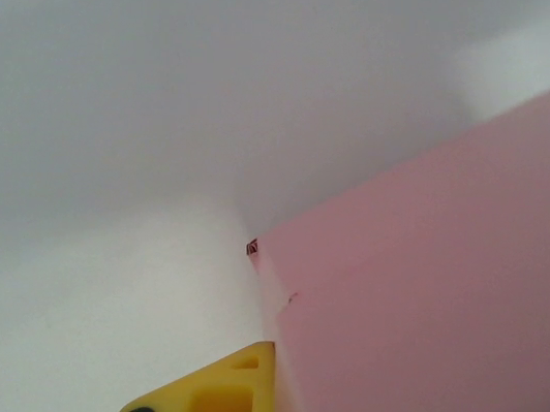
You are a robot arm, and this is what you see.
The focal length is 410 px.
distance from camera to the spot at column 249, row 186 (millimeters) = 217
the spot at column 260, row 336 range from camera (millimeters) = 212
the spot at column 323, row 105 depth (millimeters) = 225
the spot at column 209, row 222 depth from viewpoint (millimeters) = 213
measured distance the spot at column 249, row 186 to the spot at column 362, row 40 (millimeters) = 105
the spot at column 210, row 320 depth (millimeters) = 209
